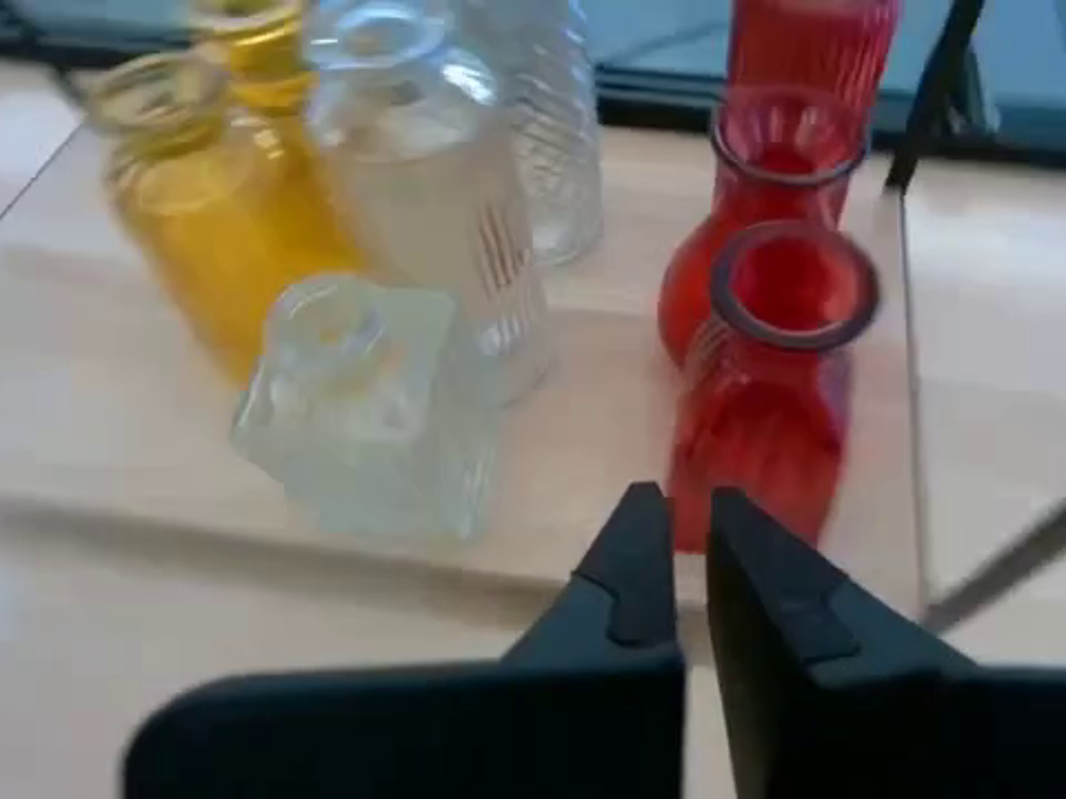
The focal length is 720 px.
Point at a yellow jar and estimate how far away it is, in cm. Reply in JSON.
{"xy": [198, 187], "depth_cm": 19.8}
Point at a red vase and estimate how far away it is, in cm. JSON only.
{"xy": [820, 267], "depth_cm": 17.6}
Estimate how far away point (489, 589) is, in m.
0.282
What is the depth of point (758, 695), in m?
0.075
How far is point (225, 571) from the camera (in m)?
0.287
